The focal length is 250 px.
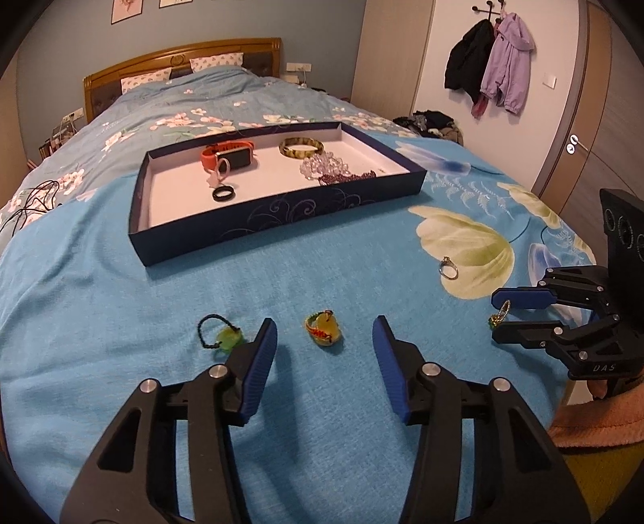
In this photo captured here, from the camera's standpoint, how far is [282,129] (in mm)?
321

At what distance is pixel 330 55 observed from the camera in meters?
1.873

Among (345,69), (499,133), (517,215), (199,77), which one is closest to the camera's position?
(517,215)

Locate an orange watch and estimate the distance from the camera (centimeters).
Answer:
[227,155], 24.5 centimeters

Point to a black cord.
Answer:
[225, 337]

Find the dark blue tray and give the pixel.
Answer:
(281, 218)

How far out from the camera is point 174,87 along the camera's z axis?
1173 millimetres

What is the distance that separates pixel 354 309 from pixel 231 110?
3.226ft

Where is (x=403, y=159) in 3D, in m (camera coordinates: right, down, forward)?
(0.099, -0.125, 0.283)

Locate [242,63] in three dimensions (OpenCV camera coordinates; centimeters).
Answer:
(-68.6, -163.9, 151.1)

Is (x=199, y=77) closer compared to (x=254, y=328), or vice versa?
(x=254, y=328)

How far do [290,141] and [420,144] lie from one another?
0.269 meters

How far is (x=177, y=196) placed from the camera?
0.220 meters

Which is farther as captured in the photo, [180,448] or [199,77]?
[199,77]

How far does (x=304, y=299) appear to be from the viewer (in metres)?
0.157

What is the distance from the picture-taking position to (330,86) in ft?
7.045

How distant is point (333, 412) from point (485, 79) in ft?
5.685

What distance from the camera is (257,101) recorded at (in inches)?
38.54

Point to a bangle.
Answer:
(302,147)

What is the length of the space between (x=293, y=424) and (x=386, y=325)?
0.219 feet

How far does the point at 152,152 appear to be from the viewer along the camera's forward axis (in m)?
0.241
